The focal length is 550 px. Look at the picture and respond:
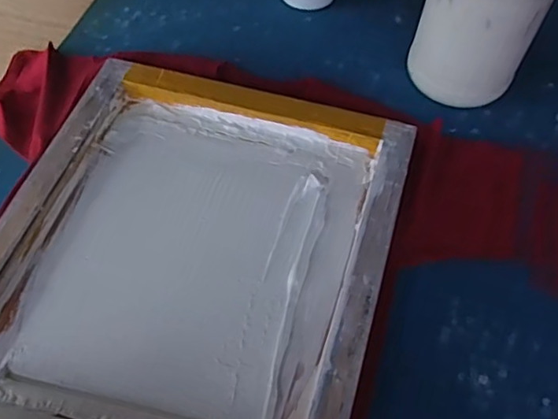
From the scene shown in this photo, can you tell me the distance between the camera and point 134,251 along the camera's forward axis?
67.5 cm

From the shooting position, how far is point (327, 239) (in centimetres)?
68.1

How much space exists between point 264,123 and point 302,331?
317 mm

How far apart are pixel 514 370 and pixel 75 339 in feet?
1.627

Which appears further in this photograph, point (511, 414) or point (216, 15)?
point (216, 15)

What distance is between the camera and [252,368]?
58.7 cm

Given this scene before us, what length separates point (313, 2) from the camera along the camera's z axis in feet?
3.086

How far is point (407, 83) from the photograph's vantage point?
854mm

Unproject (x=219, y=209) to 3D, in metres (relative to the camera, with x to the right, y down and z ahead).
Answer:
(-0.079, 0.002, 0.714)

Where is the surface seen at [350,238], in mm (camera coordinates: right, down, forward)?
(88, 38, 682)

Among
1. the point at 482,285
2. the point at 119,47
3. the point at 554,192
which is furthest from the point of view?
the point at 119,47

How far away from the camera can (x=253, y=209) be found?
712 mm

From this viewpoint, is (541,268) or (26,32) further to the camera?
(26,32)

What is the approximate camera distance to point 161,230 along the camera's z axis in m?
0.697

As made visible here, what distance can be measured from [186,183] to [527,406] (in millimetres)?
488

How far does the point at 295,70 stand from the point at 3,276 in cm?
51.7

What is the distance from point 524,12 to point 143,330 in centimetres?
60.1

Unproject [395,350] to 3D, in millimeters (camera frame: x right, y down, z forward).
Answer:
(128, 157, 604)

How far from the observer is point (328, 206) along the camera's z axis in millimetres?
708

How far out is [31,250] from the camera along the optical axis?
0.668 m

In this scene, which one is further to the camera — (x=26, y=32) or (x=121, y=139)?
(x=26, y=32)

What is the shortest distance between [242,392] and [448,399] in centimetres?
22.0

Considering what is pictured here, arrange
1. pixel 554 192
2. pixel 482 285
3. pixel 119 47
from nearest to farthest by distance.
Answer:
1. pixel 482 285
2. pixel 554 192
3. pixel 119 47
